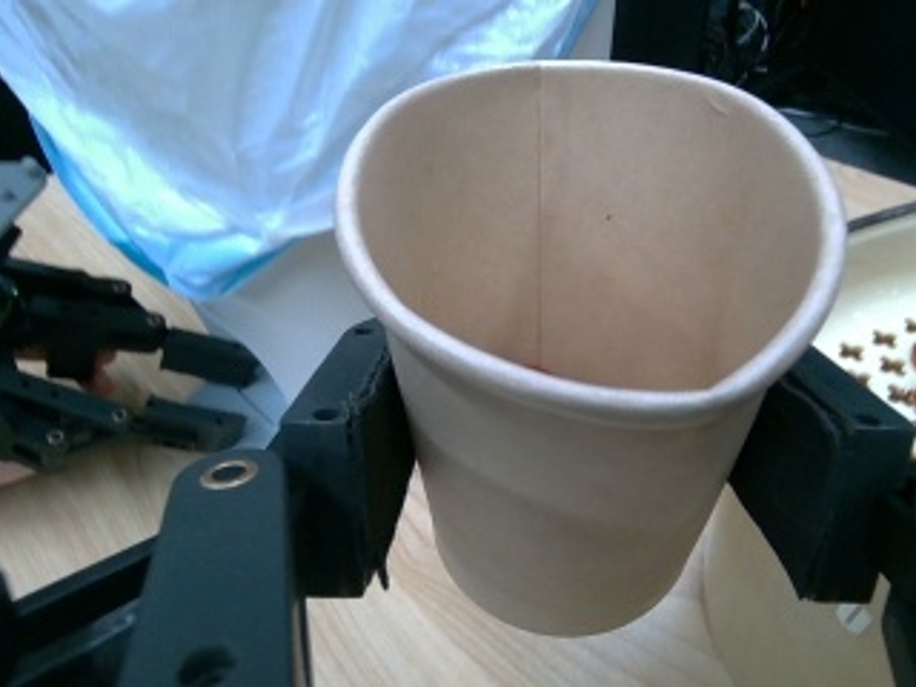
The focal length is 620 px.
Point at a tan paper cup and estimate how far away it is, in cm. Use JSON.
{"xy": [591, 227], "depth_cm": 11.2}
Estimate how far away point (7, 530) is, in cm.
26.9
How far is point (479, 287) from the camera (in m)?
0.114
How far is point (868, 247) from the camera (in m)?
0.182
